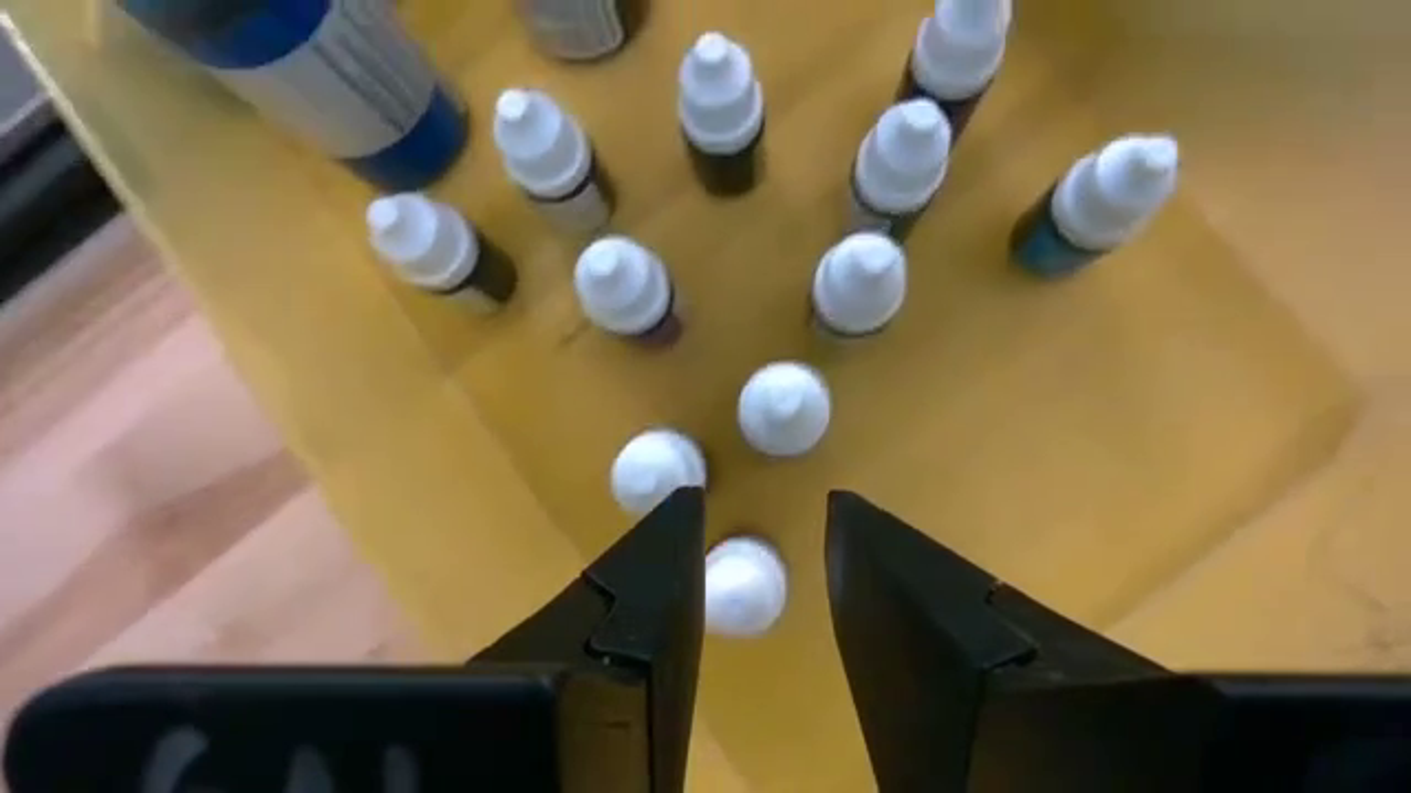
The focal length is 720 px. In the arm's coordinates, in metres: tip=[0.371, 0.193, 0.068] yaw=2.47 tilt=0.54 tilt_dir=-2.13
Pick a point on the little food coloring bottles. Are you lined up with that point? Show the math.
Little food coloring bottles: pixel (783, 410)
Spot straight below the gripper: (772, 531)
Offset right in the image ≈ 0.003 m
Offset up in the image ≈ 0.022 m
Image right, in the arm's axes = (cos(yaw), sin(yaw)) = (cos(2.47), sin(2.47)) = (-0.783, 0.622)
Image up, in the arm's axes = (-sin(yaw), cos(yaw)) = (-0.622, -0.783)
Move = offset right × image right + offset up × image up = 0.003 × (-0.783, 0.622) + 0.022 × (-0.622, -0.783) = (-0.016, -0.015) m
Target = tip + move = (0.371, 0.193) + (-0.016, -0.015) = (0.355, 0.178) m
Length of the move = √((-0.016)² + (-0.015)²) = 0.022 m
Lined up (within 0.02 m)? 0.022 ≥ 0.02, so no
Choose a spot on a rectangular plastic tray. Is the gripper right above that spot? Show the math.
Rectangular plastic tray: pixel (1149, 441)
Spot straight below the gripper: (772, 531)
Offset right in the image ≈ 0.087 m
Offset up in the image ≈ 0.019 m
Image right, in the arm's axes = (cos(yaw), sin(yaw)) = (cos(2.47), sin(2.47)) = (-0.783, 0.622)
Image up, in the arm's axes = (-sin(yaw), cos(yaw)) = (-0.622, -0.783)
Move = offset right × image right + offset up × image up = 0.087 × (-0.783, 0.622) + 0.019 × (-0.622, -0.783) = (-0.080, 0.039) m
Target = tip + move = (0.371, 0.193) + (-0.080, 0.039) = (0.291, 0.232) m
Length of the move = √((-0.080)² + 0.039²) = 0.089 m
Lined up (within 0.02 m)? 0.089 ≥ 0.02, so no
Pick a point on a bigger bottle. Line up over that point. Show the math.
Bigger bottle: pixel (331, 78)
Spot straight below the gripper: (772, 531)
Offset right in the image ≈ -0.082 m
Offset up in the image ≈ 0.086 m
Image right, in the arm's axes = (cos(yaw), sin(yaw)) = (cos(2.47), sin(2.47)) = (-0.783, 0.622)
Image up, in the arm's axes = (-sin(yaw), cos(yaw)) = (-0.622, -0.783)
Move = offset right × image right + offset up × image up = -0.082 × (-0.783, 0.622) + 0.086 × (-0.622, -0.783) = (0.011, -0.118) m
Target = tip + move = (0.371, 0.193) + (0.011, -0.118) = (0.382, 0.075) m
Length of the move = √(0.011² + (-0.118)²) = 0.119 m
Lined up before moving (within 0.02 m)? 0.119 ≥ 0.02, so no
